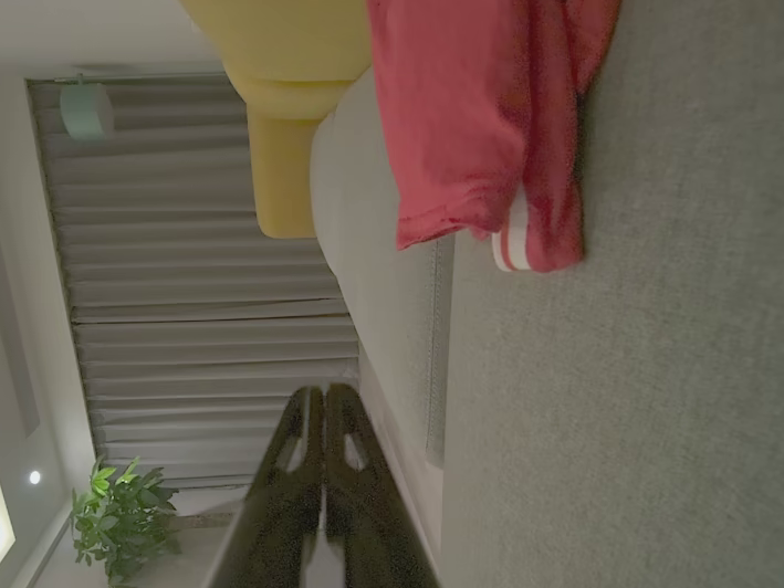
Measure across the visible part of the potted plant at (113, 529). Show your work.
True size ~ 69.0 cm
Edge pixels: (77, 560), (164, 487)
Apparent size = sqrt((164 - 77)**2 + (560 - 487)**2) = 114 px
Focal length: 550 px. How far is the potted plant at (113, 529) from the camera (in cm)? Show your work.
Depth = focal length * true size / apparent size = 550 * 69.0 / 114 = 332.9 cm
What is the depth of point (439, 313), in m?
0.604
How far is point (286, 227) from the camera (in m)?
2.971
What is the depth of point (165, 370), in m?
3.964
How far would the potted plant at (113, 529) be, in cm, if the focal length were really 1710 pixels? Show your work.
Depth = focal length * true size / apparent size = 1710 * 69.0 / 114 = 1035.0 cm
